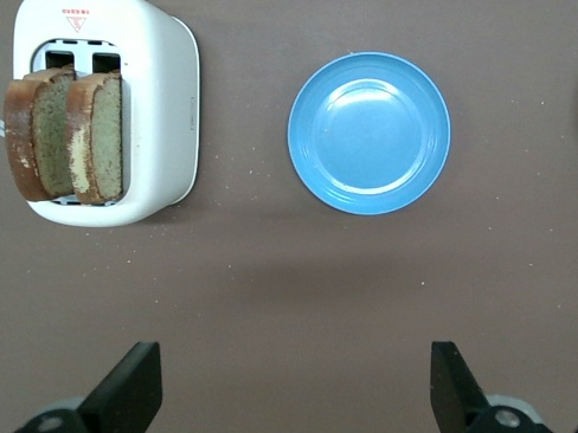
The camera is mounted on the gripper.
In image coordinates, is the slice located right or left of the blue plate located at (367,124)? Left.
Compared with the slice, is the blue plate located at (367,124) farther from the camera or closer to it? Farther.
